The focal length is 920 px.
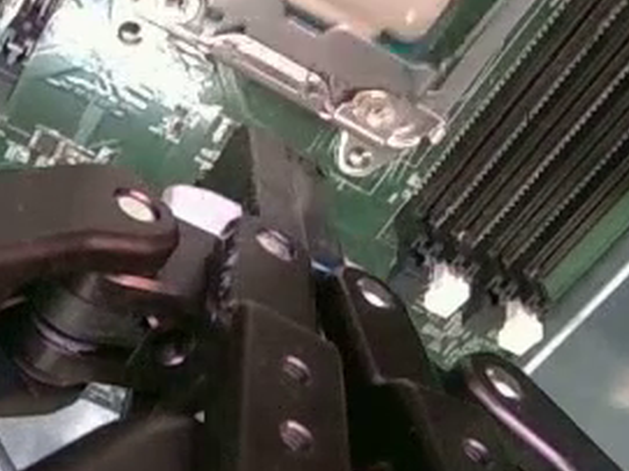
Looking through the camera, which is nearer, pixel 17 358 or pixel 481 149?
pixel 17 358

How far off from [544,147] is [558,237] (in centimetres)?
2.4

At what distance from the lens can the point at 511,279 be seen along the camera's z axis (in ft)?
0.700

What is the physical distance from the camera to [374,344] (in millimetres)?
116

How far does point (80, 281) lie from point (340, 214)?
4.55 inches

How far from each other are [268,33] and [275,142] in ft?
0.117

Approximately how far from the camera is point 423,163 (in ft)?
0.679

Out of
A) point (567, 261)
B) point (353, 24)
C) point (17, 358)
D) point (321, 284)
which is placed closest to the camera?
point (17, 358)

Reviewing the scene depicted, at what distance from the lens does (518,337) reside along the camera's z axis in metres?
0.212

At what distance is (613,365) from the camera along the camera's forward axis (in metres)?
0.206

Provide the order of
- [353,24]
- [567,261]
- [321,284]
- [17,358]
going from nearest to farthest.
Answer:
1. [17,358]
2. [321,284]
3. [353,24]
4. [567,261]

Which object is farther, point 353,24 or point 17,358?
point 353,24

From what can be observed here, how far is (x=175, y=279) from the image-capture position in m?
0.110

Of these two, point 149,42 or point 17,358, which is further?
point 149,42

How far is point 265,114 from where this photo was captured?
19.9 cm

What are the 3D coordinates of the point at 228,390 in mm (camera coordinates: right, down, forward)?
(-8, 14, 84)

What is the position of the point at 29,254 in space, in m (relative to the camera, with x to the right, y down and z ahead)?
(-0.029, 0.002, 0.092)

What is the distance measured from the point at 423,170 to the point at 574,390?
0.197 ft

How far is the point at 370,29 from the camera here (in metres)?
0.185

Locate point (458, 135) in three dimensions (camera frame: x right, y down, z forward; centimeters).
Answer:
(3.1, -2.2, 20.4)

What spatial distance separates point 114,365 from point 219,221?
0.098 ft

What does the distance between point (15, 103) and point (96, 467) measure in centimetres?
13.6

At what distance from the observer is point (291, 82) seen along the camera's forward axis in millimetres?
189
